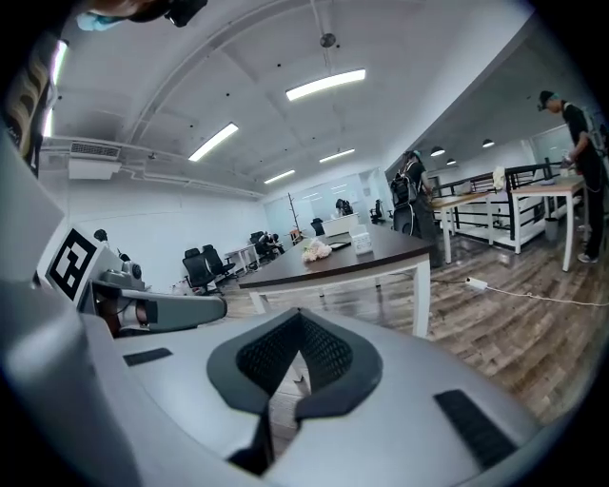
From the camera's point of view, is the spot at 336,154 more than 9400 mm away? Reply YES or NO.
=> NO
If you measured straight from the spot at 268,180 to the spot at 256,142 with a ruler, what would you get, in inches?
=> 73.3 in
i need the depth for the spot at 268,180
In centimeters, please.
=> 542.8 cm
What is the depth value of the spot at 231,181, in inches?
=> 178.5 in
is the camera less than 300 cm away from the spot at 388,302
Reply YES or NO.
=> YES
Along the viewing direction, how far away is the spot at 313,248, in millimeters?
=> 681 mm
